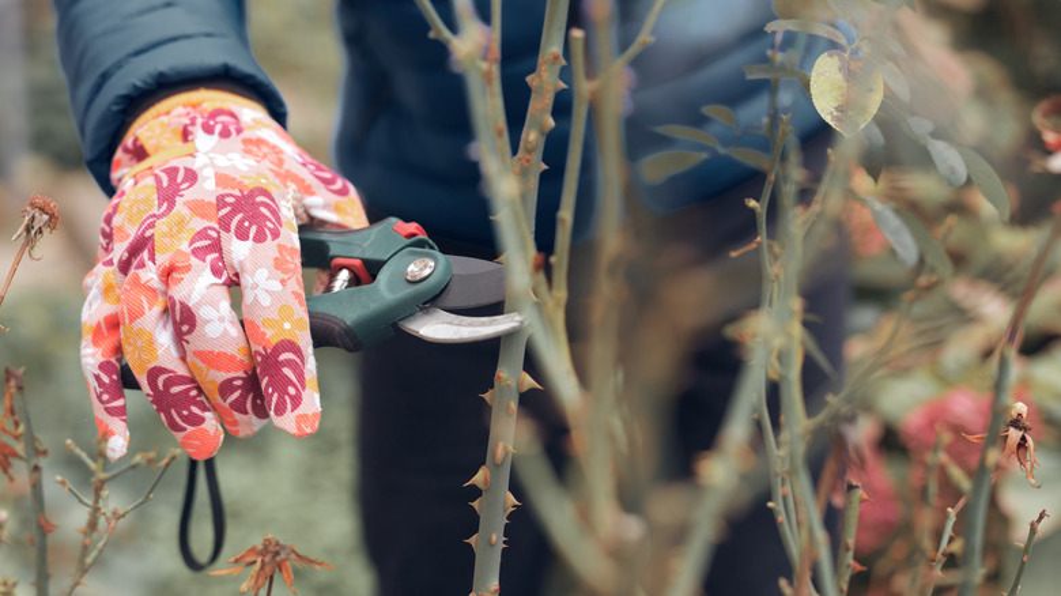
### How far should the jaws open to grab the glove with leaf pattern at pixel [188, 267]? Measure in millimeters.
around 94 millimetres

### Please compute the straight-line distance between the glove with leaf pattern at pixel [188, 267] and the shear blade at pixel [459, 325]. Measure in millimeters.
around 126 millimetres

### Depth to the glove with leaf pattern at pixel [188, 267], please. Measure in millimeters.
around 632 millimetres

